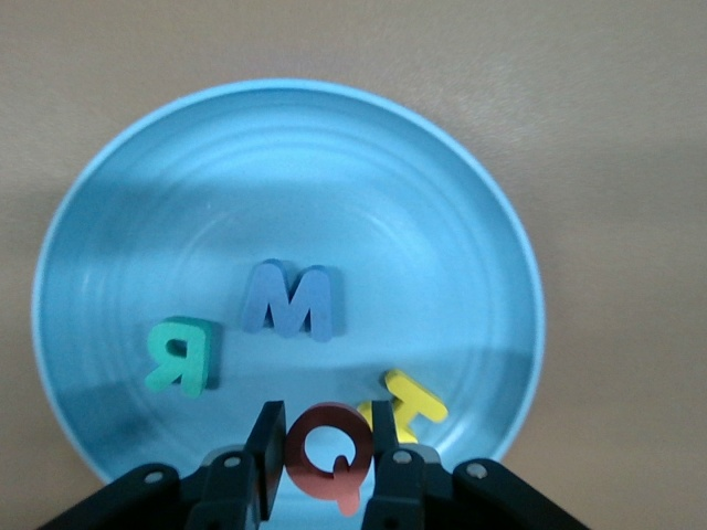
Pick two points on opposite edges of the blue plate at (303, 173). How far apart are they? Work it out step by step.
Actual size ≈ 18.9 cm
Opposite edges: (35, 284), (537, 268)
Size in the image = sqrt((537 - 35)^2 + (284 - 268)^2) = 502 px
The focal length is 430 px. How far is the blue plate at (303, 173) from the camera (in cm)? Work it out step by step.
Distance = focal length * actual size / size in the image = 430 * 18.9 / 502 = 16.2 cm
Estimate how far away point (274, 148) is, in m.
0.164
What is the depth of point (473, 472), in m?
0.107
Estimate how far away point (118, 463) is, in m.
0.181
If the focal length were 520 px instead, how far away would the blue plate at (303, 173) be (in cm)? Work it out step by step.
Distance = focal length * actual size / size in the image = 520 * 18.9 / 502 = 19.6 cm
